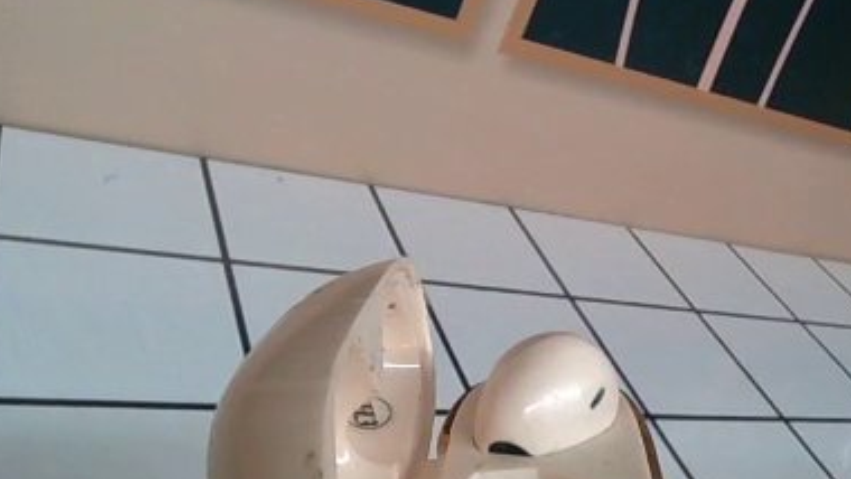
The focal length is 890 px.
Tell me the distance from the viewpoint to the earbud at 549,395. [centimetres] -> 9.0 centimetres
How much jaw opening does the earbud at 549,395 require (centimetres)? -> 1.5 centimetres
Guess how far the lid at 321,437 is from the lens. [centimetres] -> 6.7 centimetres
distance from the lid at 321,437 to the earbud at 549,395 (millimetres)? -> 29 millimetres
